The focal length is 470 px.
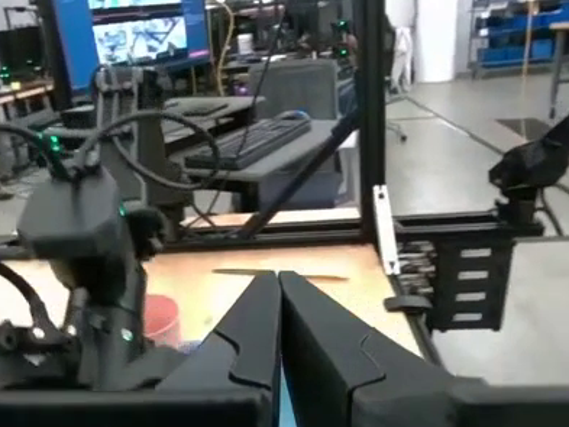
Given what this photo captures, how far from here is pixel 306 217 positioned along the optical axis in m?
0.962

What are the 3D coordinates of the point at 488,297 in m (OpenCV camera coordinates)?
(0.356, 0.148, 0.876)

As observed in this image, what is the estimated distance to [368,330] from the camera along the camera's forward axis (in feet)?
0.255

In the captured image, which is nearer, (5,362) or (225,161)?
(5,362)

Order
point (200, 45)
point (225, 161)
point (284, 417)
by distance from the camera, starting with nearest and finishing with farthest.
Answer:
point (284, 417), point (225, 161), point (200, 45)

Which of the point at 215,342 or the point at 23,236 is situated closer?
the point at 215,342

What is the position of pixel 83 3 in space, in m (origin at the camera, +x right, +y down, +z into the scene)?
(-0.554, -0.579, 1.215)

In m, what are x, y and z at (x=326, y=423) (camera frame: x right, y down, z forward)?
(0.006, 0.031, 0.072)

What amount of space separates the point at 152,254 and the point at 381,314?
372 mm

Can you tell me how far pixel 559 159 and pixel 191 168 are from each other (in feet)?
2.487

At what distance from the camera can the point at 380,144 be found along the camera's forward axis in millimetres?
793

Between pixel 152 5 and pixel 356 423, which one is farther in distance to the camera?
pixel 152 5

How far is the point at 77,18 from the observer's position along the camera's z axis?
1203 millimetres

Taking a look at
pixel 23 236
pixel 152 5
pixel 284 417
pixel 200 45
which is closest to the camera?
pixel 23 236

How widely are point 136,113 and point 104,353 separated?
0.208 m

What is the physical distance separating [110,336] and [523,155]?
71.8 cm

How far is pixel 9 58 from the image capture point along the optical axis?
482.5 centimetres

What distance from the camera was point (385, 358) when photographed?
0.068 metres

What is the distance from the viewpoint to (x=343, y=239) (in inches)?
33.68

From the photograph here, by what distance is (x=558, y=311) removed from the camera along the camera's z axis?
210.8 centimetres

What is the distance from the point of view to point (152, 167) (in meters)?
0.696

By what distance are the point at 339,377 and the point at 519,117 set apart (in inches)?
229.25

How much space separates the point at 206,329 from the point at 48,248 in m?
0.391
